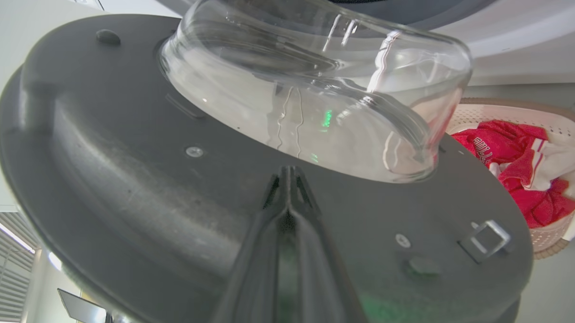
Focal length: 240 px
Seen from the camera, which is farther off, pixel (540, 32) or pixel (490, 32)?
pixel (490, 32)
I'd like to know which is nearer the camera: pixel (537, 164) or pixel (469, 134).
pixel (537, 164)
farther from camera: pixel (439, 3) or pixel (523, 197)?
pixel (523, 197)
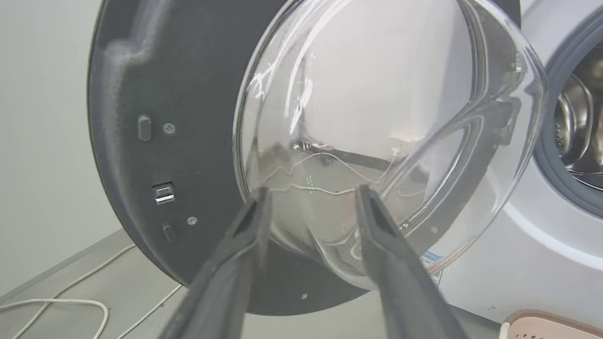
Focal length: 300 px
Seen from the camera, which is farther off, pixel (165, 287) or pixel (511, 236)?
pixel (165, 287)
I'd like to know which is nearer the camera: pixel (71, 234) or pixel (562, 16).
pixel (562, 16)
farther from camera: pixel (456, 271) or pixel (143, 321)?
pixel (143, 321)
